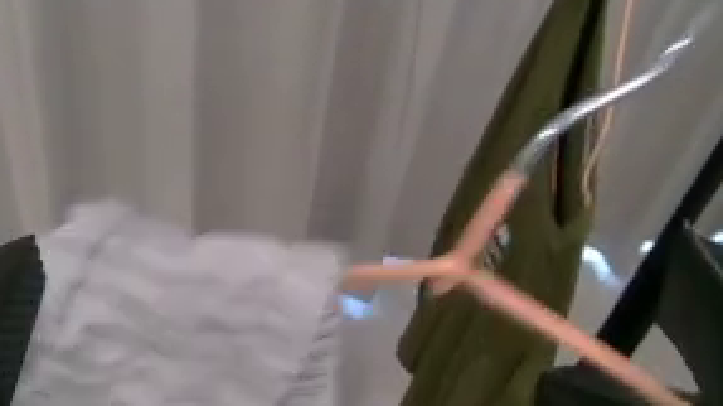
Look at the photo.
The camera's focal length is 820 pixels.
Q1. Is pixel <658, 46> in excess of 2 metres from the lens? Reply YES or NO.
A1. NO.

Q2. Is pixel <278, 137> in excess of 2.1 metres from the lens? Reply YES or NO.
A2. NO.

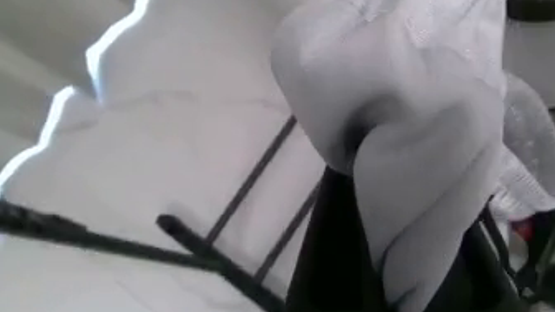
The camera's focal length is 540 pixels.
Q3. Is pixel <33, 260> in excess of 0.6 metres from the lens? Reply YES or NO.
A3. YES.

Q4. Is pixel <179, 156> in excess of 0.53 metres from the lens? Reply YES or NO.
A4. YES.

